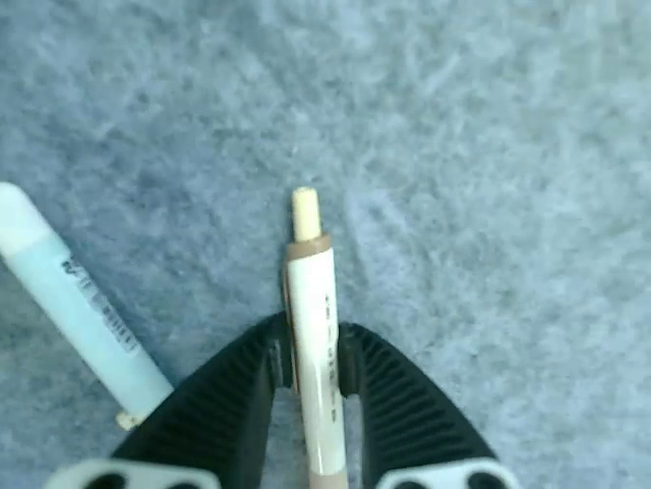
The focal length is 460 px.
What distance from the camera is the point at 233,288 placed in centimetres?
11.5

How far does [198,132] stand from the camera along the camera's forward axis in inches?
3.92

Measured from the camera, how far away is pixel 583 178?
0.101 m

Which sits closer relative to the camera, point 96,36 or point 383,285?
point 96,36

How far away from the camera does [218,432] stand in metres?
0.086

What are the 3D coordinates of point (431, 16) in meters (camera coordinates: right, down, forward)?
(0.018, -0.044, 0.089)

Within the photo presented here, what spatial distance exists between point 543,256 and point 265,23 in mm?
80

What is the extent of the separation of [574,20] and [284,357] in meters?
0.094

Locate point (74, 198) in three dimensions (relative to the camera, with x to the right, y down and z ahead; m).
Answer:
(-0.061, -0.011, 0.106)

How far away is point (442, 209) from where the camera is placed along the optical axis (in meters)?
0.105

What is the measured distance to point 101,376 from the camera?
0.115m

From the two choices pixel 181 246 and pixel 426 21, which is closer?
pixel 426 21

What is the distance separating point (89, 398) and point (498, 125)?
0.129 meters

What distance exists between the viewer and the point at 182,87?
3.77 inches

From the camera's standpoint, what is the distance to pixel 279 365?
10.9 centimetres

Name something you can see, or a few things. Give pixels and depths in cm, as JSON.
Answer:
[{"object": "cream pen", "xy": [310, 305], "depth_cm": 10.6}, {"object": "light-blue marker", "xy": [76, 305], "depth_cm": 10.8}]

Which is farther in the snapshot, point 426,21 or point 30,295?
point 30,295

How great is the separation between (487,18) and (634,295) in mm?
74
